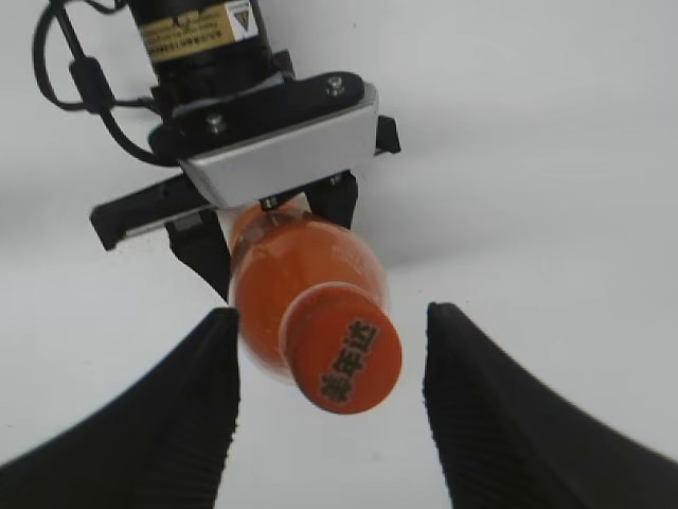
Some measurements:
### Turn the image a quarter turn counterclockwise. Which of the orange cap at 342,350 or the bottle at 298,257 would then be further left?
[1] the orange cap
[2] the bottle
[2]

### Sweeping your gaze up the frame from its lower edge, which would you notice first, the bottle at 298,257 or the orange cap at 342,350?
[1] the bottle
[2] the orange cap
[2]

